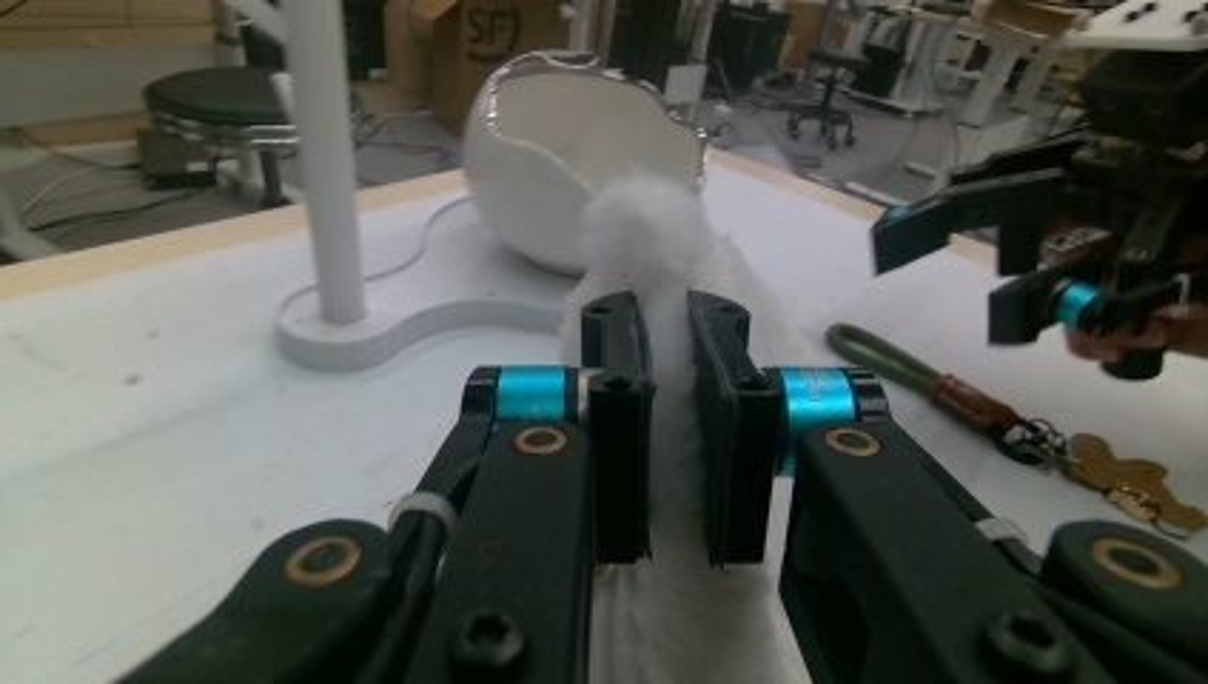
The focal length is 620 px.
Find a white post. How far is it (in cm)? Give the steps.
Location: (326, 123)
Endpoints: (304, 163), (352, 159)
Size in the image = √((352 - 304)² + (163 - 159)²) = 48 px
True size ≈ 1.9 cm
Depth = focal length · true size / size in the image = 620 · 1.9 / 48 = 24.5 cm
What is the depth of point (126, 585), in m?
0.18
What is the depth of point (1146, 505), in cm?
27.6
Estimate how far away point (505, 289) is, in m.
0.33
